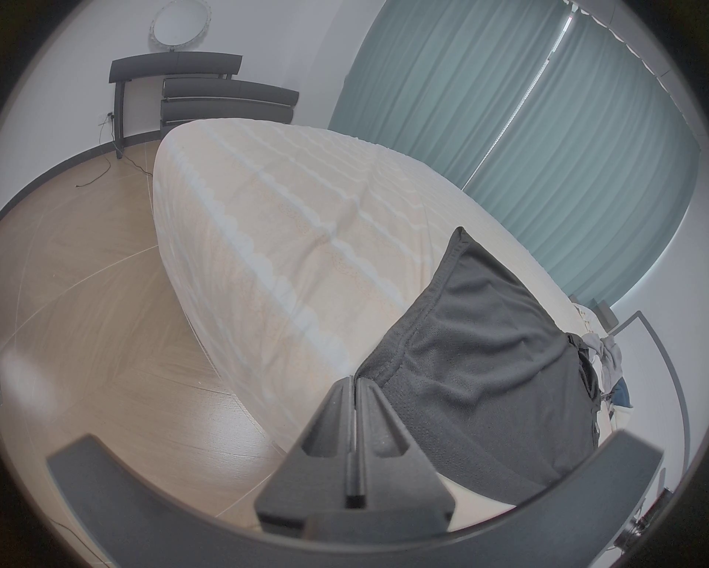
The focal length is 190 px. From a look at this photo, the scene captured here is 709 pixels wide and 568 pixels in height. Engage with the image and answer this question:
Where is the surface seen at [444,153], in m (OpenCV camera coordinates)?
(0.781, -1.132, 1.364)

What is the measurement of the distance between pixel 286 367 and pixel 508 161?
6.151 feet

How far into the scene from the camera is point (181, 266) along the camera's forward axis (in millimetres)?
202

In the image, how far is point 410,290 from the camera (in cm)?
17.5

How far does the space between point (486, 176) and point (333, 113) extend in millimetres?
1856

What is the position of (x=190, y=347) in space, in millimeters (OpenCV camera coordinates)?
(-412, 158, 378)

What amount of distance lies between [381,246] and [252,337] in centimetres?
15.0

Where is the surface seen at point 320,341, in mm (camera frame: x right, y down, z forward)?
(-21, 36, 116)

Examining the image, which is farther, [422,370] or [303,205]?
[303,205]

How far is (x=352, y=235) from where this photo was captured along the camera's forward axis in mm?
191

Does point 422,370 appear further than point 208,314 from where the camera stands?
No

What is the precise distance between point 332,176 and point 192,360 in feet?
1.688

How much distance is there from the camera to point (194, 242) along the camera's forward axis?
0.148 metres

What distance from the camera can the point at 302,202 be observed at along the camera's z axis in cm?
19.2

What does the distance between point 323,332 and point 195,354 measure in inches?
18.71

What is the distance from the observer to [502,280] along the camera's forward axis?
290mm

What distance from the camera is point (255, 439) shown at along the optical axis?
324 millimetres

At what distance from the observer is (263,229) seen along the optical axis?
0.489 feet

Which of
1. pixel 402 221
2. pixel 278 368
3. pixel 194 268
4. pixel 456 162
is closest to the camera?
pixel 278 368

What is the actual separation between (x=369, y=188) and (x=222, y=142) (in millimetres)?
253

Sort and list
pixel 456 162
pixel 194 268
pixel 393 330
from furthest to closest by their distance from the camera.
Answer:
1. pixel 456 162
2. pixel 194 268
3. pixel 393 330

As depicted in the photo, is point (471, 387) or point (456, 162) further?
point (456, 162)

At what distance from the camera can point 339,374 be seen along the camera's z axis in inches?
4.27
